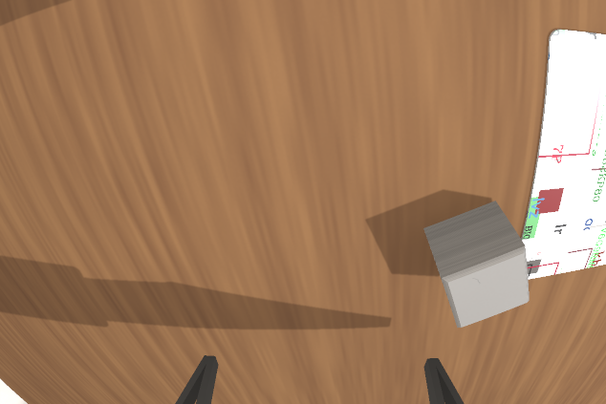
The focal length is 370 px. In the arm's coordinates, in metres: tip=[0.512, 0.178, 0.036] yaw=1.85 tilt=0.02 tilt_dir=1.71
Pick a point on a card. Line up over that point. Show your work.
Card: at (595, 147)
Spot straight below the gripper: (320, 325)
Gap right in the image ≈ 0.083 m
Gap up in the image ≈ 0.074 m
Image right, in the arm's axes = (cos(yaw), sin(yaw)) = (cos(1.85), sin(1.85)) = (-0.276, 0.961)
Image up, in the arm's axes = (-sin(yaw), cos(yaw)) = (-0.961, -0.276)
Move = gap right × image right + gap up × image up = 0.083 × (-0.276, 0.961) + 0.074 × (-0.961, -0.276) = (-0.094, 0.059) m
Goal = tip + move = (0.512, 0.178) + (-0.094, 0.059) = (0.418, 0.237) m
Length of the move = √((-0.094)² + 0.059²) = 0.111 m
Lined up before moving (within 0.02 m)? 0.111 ≥ 0.02, so no
